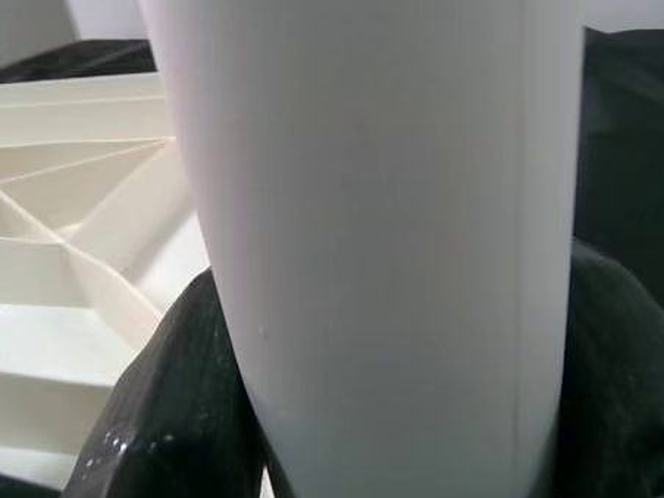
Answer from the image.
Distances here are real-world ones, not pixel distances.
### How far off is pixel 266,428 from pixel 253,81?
approximately 37 mm

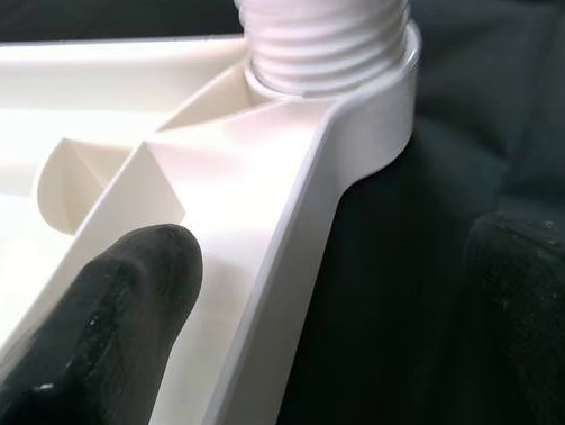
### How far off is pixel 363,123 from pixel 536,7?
approximately 133 mm

